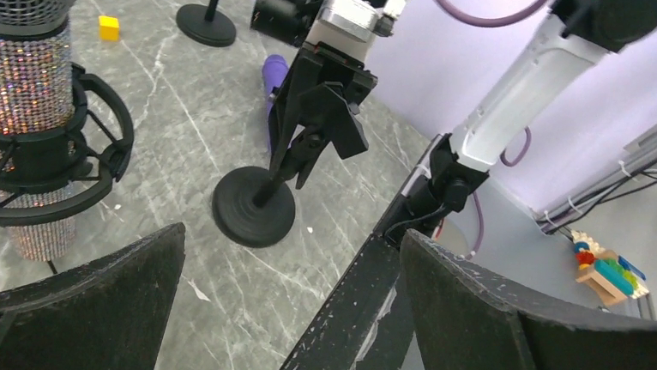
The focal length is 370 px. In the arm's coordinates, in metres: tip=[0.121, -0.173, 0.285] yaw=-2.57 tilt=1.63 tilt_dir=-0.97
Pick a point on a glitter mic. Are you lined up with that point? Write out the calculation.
Glitter mic: pixel (13, 77)
Where the gripper would land if lowered straight down: below the picture
Error right in the picture ≈ -0.117 m
Error up in the picture ≈ 0.037 m
Picture right, in the arm's axes = (cos(yaw), sin(yaw)) = (cos(-2.57), sin(-2.57)) = (-0.841, -0.541)
Picture up, in the arm's axes = (-sin(yaw), cos(yaw)) = (0.541, -0.841)
Move = error right × picture right + error up × picture up = -0.117 × (-0.841, -0.541) + 0.037 × (0.541, -0.841) = (0.118, 0.032) m
Goal = tip + move = (0.121, -0.173) + (0.118, 0.032) = (0.239, -0.141) m
Length of the move = √(0.118² + 0.032²) = 0.122 m
Lined up (within 0.02 m)? 0.122 ≥ 0.02, so no
